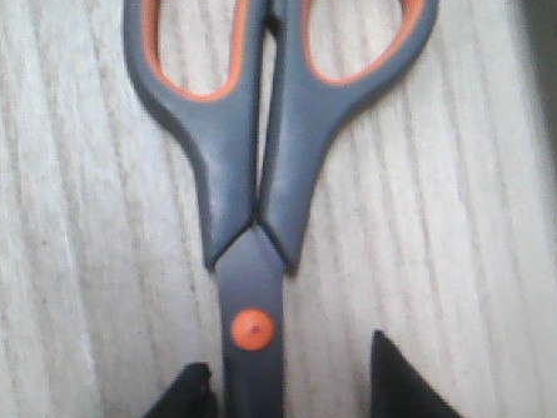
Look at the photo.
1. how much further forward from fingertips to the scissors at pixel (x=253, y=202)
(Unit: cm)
Close to 4.8cm.
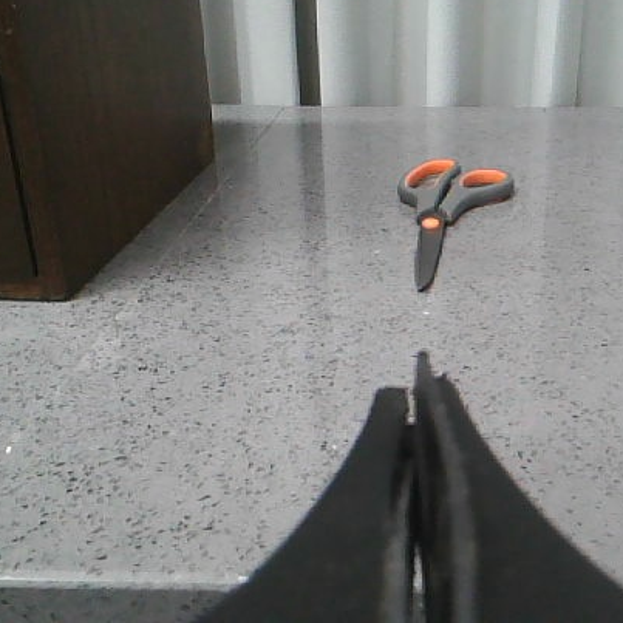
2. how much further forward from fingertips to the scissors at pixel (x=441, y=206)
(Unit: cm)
Close to 36.5cm.
